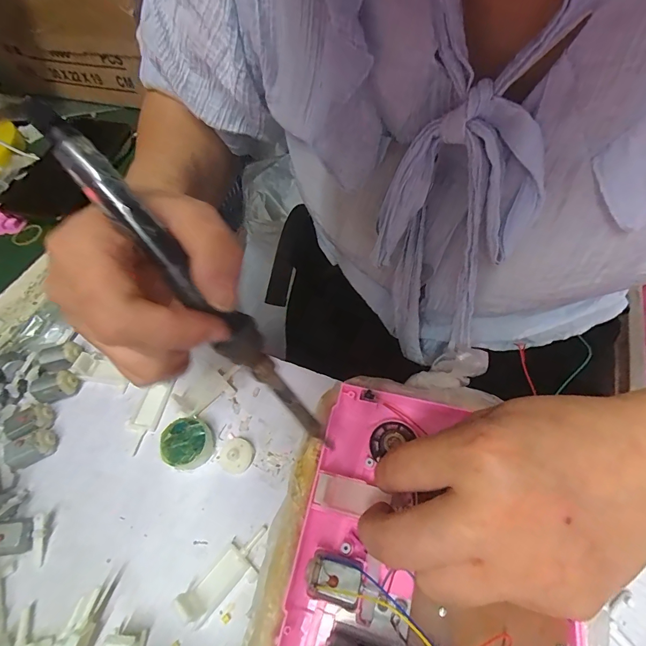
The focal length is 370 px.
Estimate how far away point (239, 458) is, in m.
0.251
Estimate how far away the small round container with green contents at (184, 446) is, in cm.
25.5
